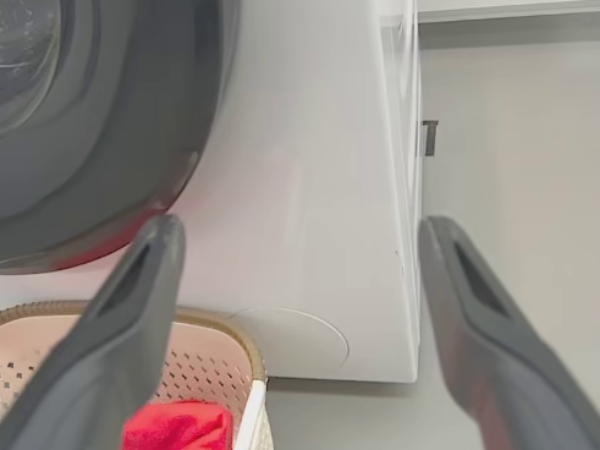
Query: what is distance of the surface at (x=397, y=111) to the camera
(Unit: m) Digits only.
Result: 0.362
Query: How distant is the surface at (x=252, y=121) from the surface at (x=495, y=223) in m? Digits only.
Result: 0.409
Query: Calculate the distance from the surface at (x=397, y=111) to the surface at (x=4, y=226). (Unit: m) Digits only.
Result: 0.260
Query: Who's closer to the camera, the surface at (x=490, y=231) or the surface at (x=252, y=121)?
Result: surface at (x=252, y=121)
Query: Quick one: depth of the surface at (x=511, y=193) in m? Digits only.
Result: 0.693
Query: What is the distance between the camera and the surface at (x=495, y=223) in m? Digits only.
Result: 0.663
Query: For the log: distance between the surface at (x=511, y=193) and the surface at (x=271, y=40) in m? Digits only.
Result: 0.473
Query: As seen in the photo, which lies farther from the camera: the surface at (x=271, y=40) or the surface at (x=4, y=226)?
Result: surface at (x=4, y=226)
